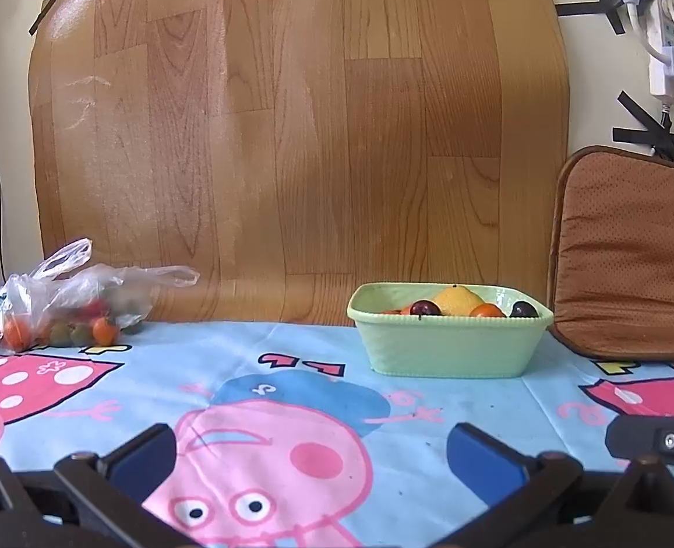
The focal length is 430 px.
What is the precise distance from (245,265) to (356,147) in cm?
20.2

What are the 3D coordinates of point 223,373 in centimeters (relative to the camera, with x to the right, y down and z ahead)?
(-9.3, 8.1, 34.2)

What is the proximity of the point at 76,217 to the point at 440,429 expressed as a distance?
22.98 inches

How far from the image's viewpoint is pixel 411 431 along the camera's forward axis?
250 mm

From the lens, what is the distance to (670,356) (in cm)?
32.5

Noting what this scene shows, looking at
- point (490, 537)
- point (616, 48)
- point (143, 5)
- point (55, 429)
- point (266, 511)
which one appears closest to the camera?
point (490, 537)

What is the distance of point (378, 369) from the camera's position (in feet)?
1.124

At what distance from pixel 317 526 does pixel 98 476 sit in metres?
0.123

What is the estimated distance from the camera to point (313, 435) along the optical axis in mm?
249

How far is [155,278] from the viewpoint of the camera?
0.495 metres

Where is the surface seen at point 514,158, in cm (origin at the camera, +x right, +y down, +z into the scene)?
(20.8, -14.0, 47.1)

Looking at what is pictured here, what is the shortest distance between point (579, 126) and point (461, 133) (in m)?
0.161

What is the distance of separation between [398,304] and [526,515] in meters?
0.407

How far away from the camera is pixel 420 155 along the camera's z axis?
0.481 m

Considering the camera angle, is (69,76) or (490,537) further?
(69,76)

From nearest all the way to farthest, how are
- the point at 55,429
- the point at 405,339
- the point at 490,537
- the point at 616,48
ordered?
1. the point at 490,537
2. the point at 55,429
3. the point at 405,339
4. the point at 616,48

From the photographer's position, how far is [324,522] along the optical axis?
172mm

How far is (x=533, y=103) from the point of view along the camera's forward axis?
1.448 ft

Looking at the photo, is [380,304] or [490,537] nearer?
[490,537]

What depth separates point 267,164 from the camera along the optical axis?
1.668 ft

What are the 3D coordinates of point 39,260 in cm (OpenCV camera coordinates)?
(-48.0, -3.7, 58.7)

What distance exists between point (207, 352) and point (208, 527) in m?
0.237

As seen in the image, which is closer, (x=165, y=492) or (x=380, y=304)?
(x=165, y=492)
